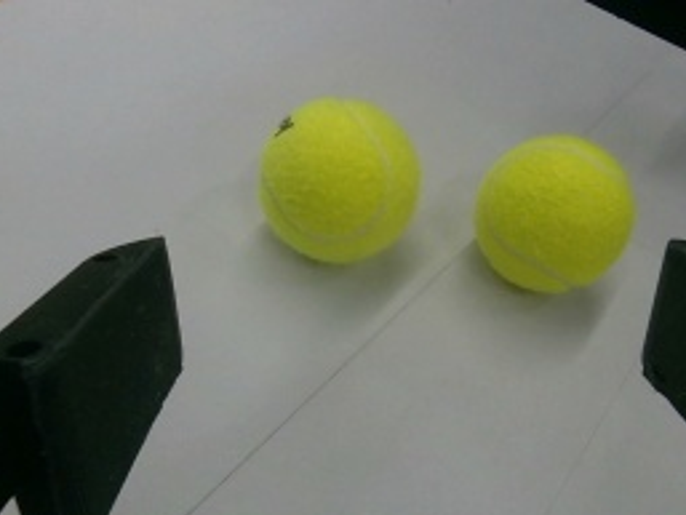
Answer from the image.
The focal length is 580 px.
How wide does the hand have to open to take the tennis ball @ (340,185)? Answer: 2.4 inches
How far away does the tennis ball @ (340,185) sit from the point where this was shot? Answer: 8.3 inches
